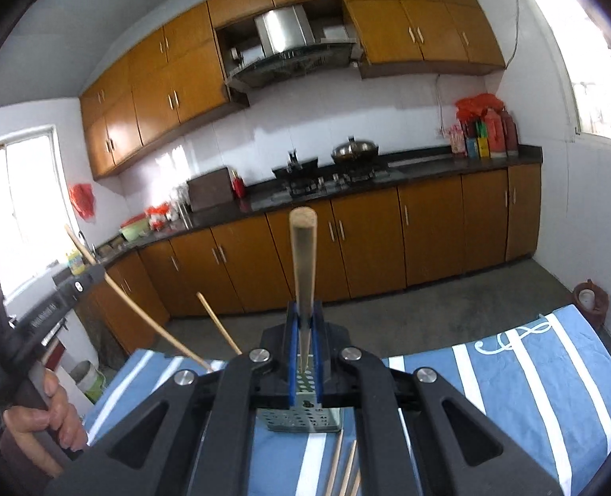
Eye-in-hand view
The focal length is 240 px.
Input: From where this photo was taken, how far away is the spot at (391, 164)? [feet] Digits only.
Output: 5.5
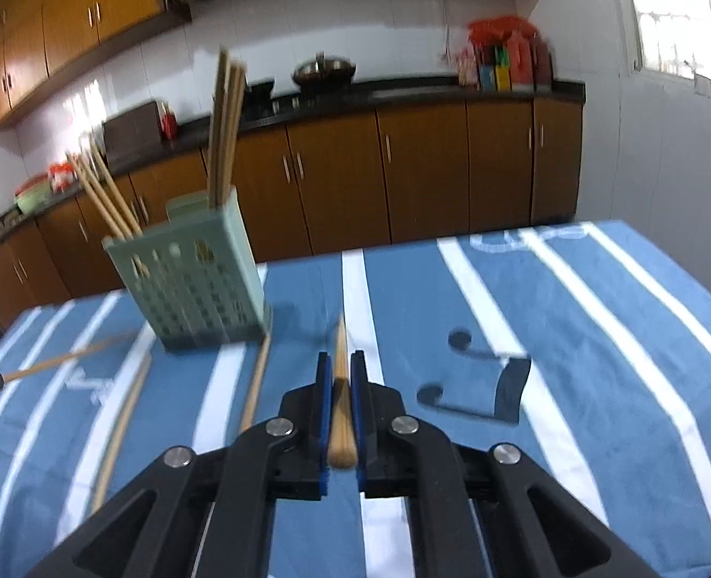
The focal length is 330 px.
Input: From where this photo was taken, how far away is the spot at (160, 146)? [feet] Digits only.
Output: 4.5
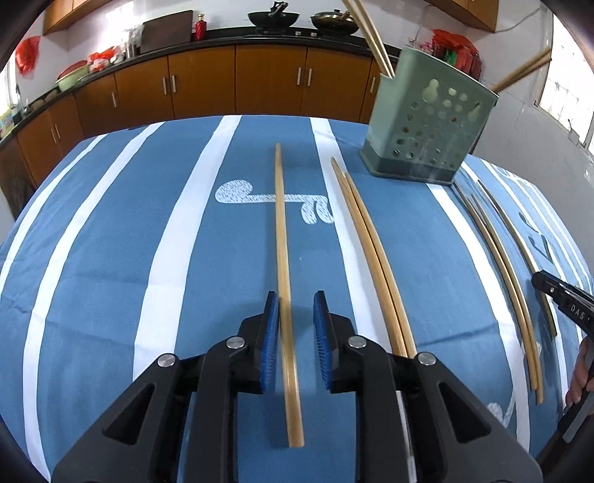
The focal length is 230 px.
Input: From where this photo was taken, how far away is the spot at (214, 135)? [feet] Digits only.
Output: 0.8
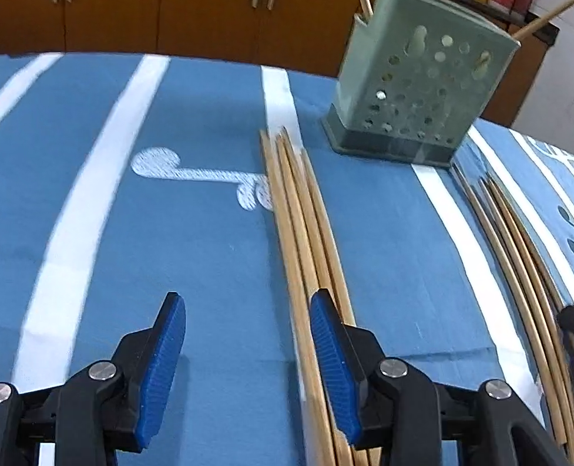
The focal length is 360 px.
Input: From where this photo was taken, how far away is the spot at (1, 33)? [feet] Digits only.
Output: 3.1
